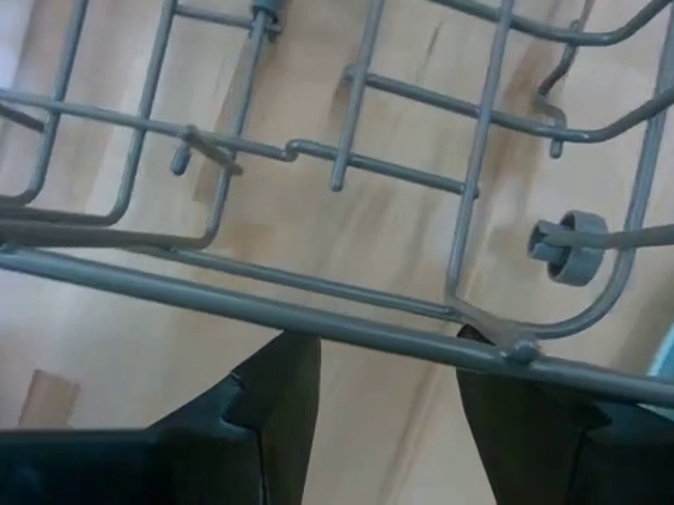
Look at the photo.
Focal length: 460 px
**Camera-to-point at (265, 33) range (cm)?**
19.5 centimetres

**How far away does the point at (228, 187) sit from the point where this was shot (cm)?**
19.3 centimetres

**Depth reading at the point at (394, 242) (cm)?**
19.2 centimetres

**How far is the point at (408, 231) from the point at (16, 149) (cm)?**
18.1 centimetres

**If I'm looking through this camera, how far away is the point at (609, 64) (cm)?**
18.2 centimetres

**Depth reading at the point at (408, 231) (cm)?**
19.1 centimetres

